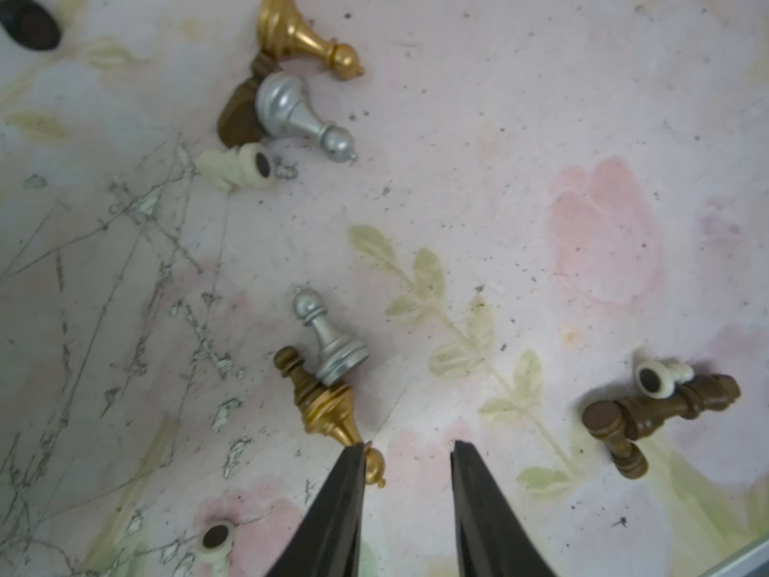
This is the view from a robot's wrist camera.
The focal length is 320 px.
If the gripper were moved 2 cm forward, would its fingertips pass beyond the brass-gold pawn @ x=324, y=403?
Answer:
nope
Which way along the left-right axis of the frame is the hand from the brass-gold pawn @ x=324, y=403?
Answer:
right
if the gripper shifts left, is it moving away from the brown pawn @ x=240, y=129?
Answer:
nope
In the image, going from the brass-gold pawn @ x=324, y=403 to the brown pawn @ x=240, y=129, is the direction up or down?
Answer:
up
